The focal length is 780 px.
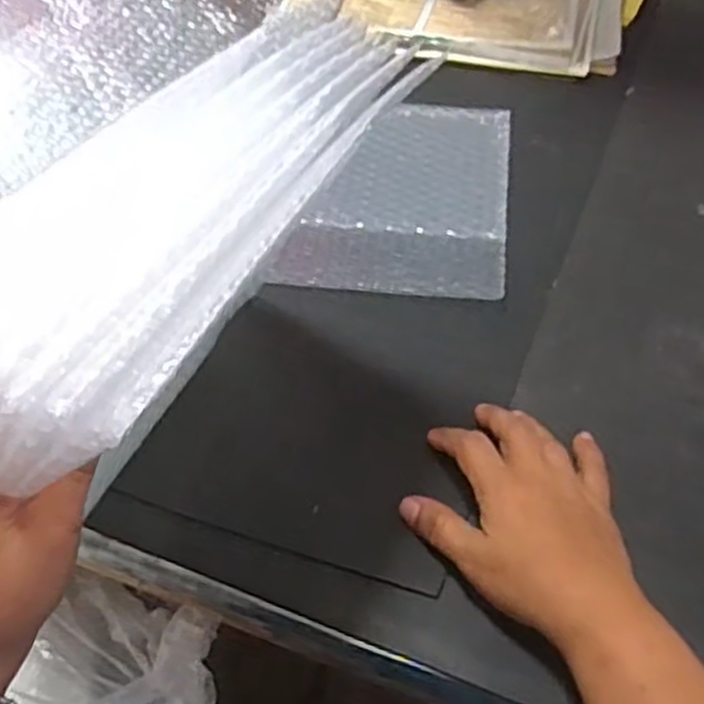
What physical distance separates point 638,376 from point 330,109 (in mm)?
300

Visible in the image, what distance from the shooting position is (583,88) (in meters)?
0.718

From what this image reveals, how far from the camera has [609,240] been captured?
0.596 metres

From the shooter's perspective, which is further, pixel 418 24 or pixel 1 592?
pixel 418 24

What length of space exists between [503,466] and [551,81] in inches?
17.77

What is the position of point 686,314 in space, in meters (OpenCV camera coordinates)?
(0.231, -0.026, 0.541)

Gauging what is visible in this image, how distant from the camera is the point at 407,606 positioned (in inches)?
16.08

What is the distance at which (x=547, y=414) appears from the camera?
1.615 ft

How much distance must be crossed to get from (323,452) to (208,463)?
2.70 inches

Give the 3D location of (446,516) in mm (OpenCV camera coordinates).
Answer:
(50, 86, 413)

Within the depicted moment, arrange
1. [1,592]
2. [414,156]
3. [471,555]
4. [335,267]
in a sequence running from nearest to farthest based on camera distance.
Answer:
1. [1,592]
2. [471,555]
3. [335,267]
4. [414,156]

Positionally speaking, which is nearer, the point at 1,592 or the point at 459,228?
the point at 1,592

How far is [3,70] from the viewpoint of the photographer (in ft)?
2.085

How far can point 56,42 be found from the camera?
676 mm

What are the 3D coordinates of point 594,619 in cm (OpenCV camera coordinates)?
(10.9, 11.9, 35.3)

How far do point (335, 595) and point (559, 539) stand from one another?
12.0 centimetres

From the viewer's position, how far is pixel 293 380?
0.501 meters

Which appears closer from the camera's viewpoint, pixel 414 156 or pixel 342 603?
pixel 342 603

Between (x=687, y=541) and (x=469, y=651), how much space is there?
5.75 inches

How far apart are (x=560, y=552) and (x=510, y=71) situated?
0.514m

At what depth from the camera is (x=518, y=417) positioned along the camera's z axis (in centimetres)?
45.4

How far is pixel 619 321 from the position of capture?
0.541 metres

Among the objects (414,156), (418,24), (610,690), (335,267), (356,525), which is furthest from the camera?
(418,24)
